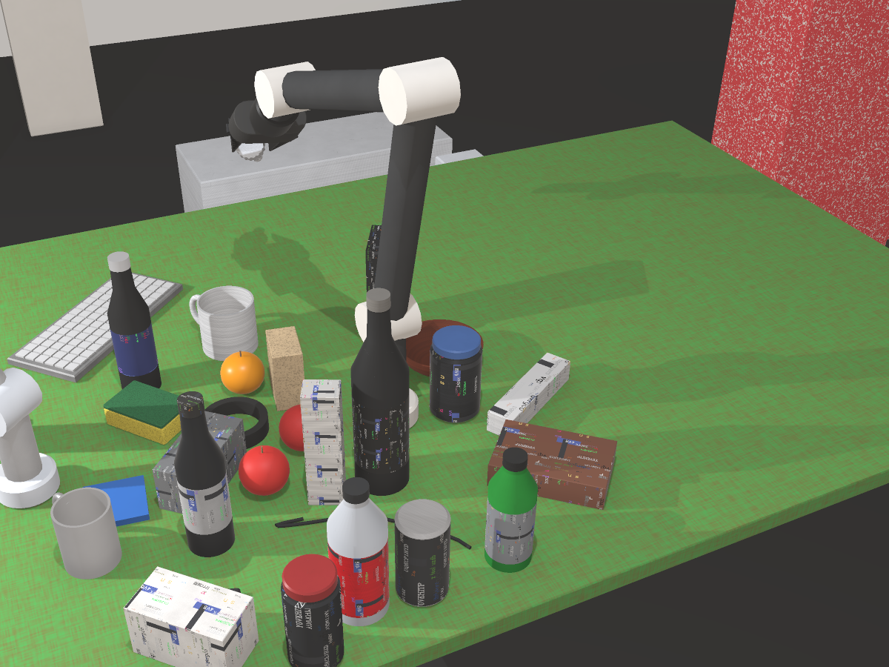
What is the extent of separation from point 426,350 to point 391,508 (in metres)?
0.366

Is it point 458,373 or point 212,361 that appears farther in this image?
point 212,361

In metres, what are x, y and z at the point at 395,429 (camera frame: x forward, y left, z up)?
(1.342, 0.064, -0.126)

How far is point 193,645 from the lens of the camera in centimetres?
112.4

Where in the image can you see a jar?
(313, 612)

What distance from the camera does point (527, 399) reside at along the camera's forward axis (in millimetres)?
1522

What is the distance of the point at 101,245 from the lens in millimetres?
1959

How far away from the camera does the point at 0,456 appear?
1342mm

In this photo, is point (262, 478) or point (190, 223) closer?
point (262, 478)

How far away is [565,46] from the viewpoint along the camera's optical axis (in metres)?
5.543

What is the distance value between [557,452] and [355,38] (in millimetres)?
4569

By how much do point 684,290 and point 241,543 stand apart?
0.952 m

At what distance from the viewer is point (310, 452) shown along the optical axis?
4.360 feet

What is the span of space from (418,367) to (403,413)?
25.4cm

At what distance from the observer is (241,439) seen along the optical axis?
1428 millimetres

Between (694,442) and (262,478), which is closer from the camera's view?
(262,478)

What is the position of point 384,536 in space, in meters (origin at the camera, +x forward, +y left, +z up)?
(1.157, 0.068, -0.229)

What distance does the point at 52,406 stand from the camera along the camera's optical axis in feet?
5.079
